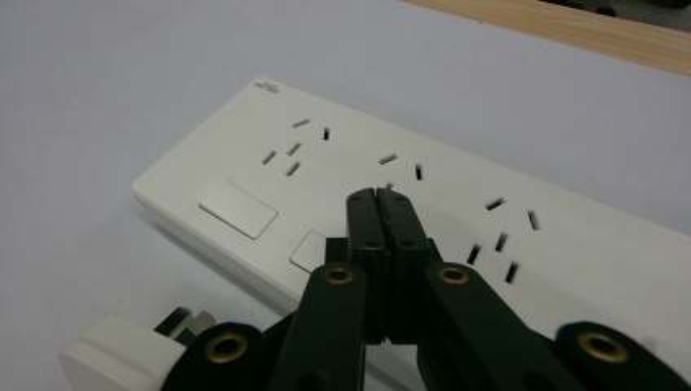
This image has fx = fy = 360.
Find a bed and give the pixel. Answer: bed not visible
